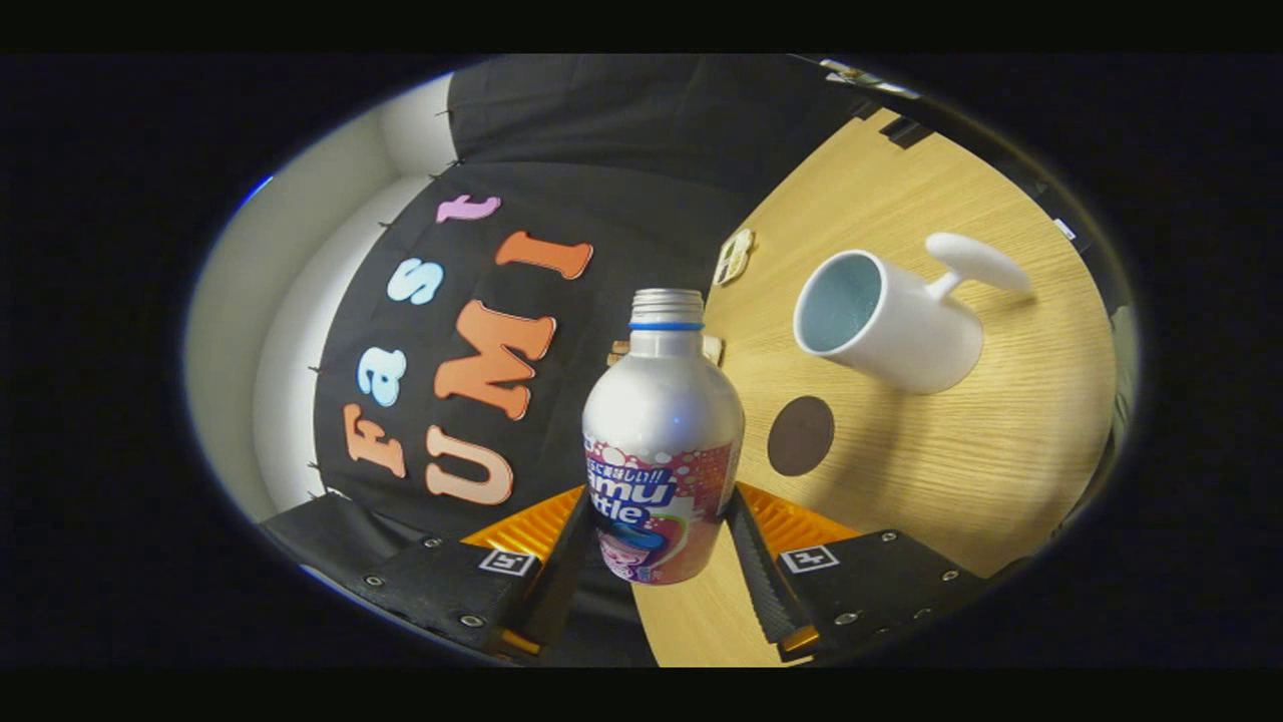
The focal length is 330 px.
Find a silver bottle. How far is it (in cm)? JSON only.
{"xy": [662, 441], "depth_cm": 9.9}
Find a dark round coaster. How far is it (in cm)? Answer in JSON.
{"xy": [800, 435], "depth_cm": 25.5}
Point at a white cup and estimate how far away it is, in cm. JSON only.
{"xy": [888, 319], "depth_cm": 10.9}
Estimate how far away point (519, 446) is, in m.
0.792
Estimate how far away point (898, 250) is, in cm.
17.8
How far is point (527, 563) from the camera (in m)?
0.069
